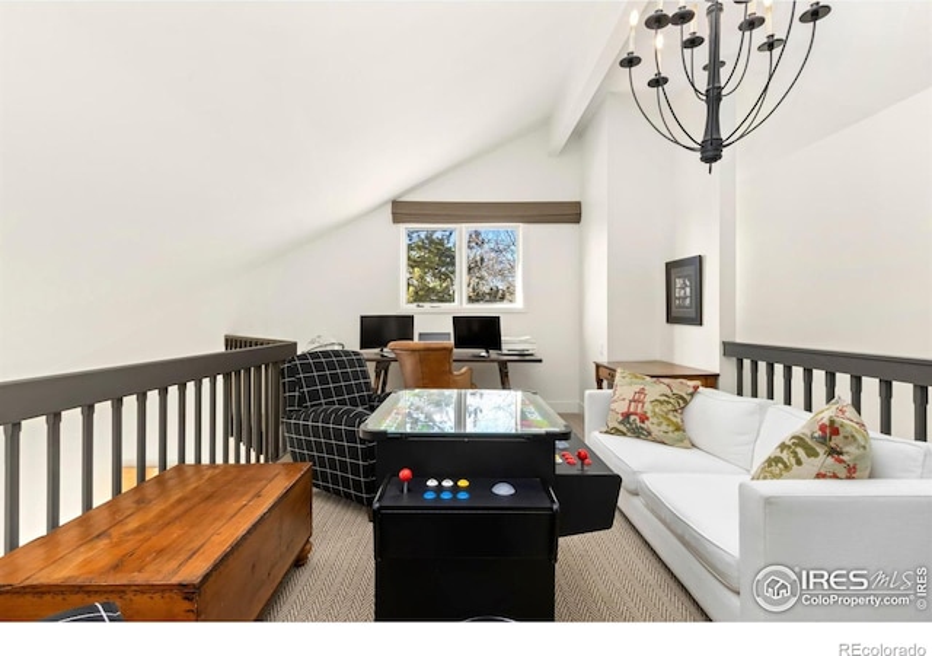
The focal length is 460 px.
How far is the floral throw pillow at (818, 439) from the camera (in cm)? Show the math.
Opposite edges: (754, 469), (870, 469)
Actual size ≈ 38.2 cm
Size in the image = 870 - 754 = 116 px
Depth = focal length * actual size / size in the image = 460 * 38.2 / 116 = 151.5 cm
